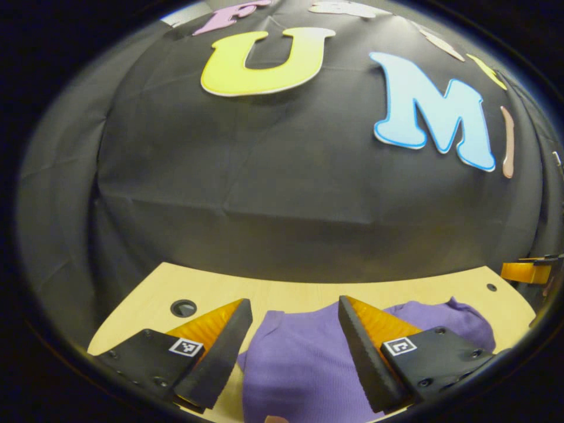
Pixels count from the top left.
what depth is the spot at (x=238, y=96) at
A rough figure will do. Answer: about 14 in
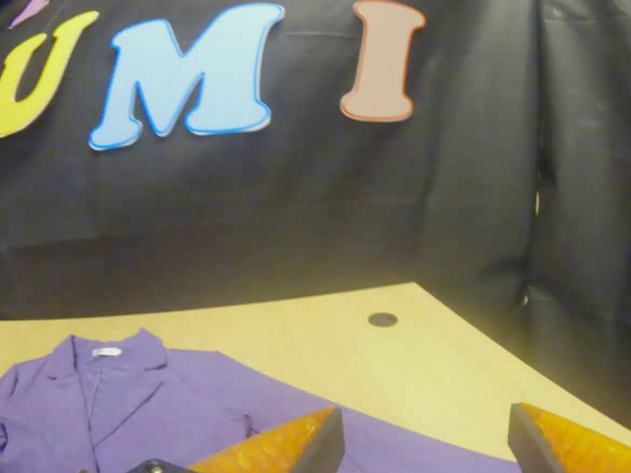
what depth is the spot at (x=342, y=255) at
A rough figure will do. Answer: about 28 in
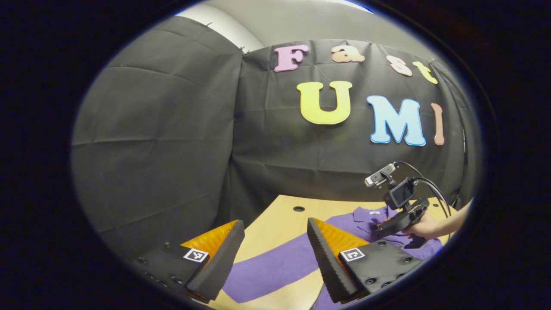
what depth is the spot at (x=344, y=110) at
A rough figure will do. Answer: about 28 in
